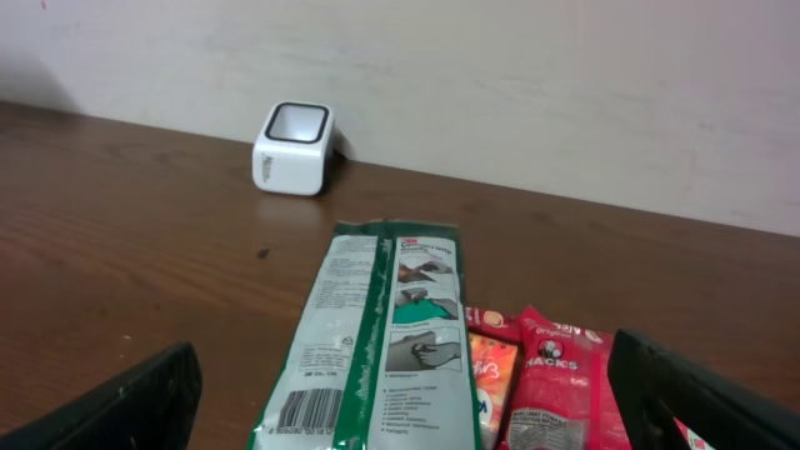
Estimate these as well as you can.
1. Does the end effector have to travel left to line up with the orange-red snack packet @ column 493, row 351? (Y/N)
N
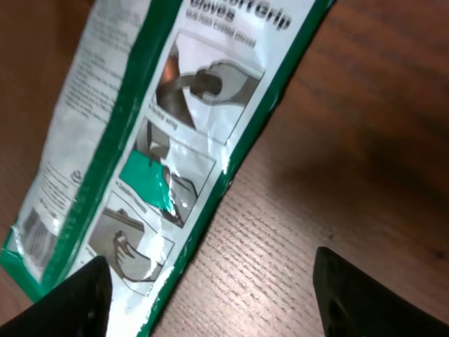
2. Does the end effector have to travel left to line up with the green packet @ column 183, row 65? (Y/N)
Y
